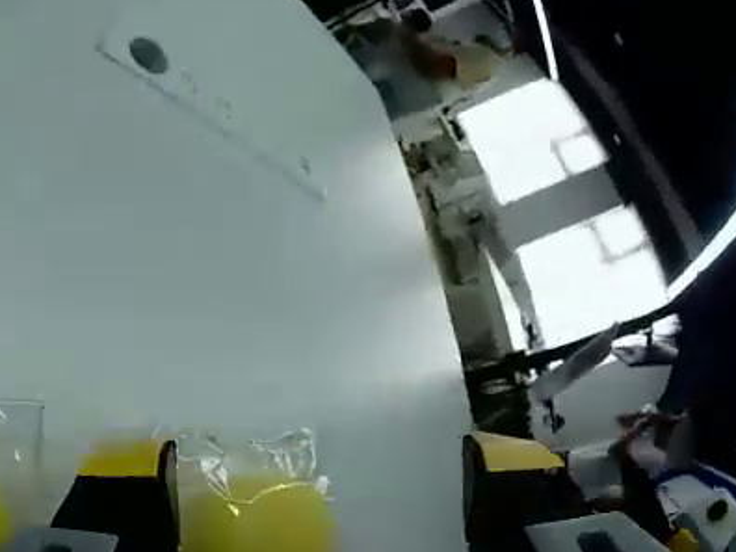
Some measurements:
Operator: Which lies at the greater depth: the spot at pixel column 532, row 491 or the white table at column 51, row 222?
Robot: the white table at column 51, row 222
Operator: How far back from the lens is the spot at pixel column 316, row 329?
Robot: 34.0 centimetres
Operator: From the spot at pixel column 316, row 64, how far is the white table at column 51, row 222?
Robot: 61.2 centimetres
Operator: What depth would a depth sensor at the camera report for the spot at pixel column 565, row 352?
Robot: 92.6 centimetres
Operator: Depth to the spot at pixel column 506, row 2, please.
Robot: 497.2 centimetres
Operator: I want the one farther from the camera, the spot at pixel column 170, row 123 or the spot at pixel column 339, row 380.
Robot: the spot at pixel column 339, row 380
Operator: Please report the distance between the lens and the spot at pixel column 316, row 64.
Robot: 63.7 centimetres
